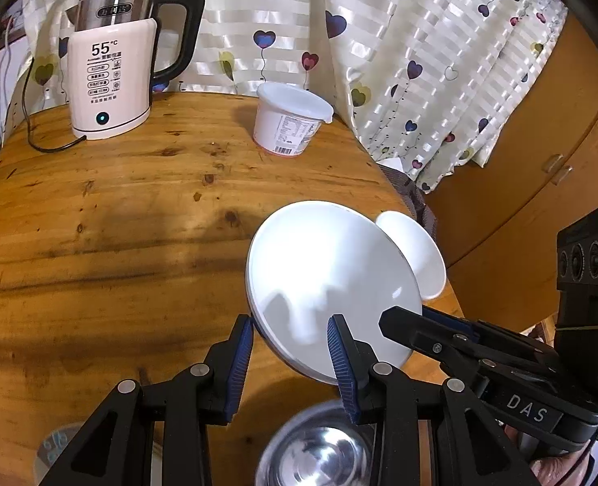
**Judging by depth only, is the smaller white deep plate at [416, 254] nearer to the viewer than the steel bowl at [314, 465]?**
No

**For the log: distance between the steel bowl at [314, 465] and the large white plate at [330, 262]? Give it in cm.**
~17.5 cm

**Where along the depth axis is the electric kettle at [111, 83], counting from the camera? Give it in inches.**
~8.2 in

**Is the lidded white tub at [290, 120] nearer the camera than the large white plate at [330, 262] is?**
No

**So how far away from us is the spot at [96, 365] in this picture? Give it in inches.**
~5.2 in

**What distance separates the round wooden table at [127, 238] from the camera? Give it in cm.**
~20.6 cm

